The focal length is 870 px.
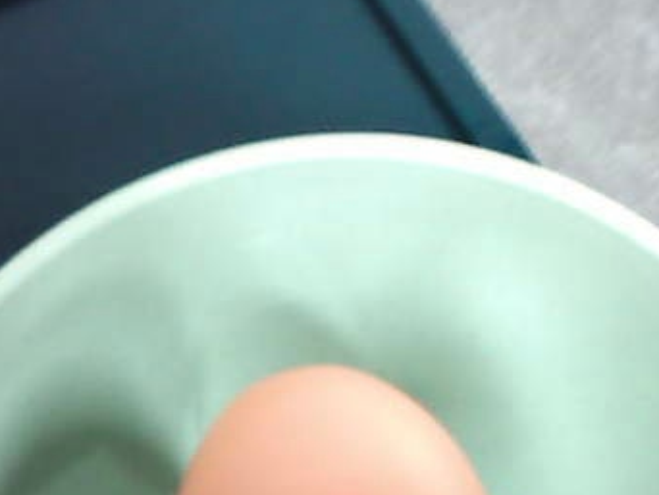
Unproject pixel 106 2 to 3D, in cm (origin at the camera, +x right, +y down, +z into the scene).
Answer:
(-4.8, -5.2, 19.7)

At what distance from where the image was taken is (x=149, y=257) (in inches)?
5.12

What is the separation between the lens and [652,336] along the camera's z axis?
138mm

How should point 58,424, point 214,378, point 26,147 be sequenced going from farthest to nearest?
point 26,147 → point 214,378 → point 58,424

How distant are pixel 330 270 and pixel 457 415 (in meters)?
0.040

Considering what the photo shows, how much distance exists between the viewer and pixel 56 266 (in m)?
0.118

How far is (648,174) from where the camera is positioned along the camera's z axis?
0.665 ft

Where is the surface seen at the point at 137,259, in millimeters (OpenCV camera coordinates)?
(-28, 2, 129)

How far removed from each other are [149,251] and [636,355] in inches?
3.13

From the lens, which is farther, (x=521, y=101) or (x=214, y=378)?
(x=521, y=101)

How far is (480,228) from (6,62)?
10.9 cm

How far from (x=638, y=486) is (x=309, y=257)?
2.73 inches

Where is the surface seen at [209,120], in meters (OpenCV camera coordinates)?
(-0.025, -0.027, 0.190)

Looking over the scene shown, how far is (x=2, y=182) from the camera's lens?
178 millimetres

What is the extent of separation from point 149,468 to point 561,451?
0.074m

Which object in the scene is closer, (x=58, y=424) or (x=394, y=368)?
(x=58, y=424)

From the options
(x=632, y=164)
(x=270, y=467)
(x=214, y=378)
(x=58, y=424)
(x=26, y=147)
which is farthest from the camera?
(x=632, y=164)

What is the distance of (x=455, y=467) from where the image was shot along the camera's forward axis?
11.0 centimetres

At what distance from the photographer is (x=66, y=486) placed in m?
0.141

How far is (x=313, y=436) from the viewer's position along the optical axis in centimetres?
10.5

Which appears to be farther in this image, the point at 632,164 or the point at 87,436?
the point at 632,164

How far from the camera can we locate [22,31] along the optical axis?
0.629ft

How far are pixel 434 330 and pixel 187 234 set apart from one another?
0.164ft
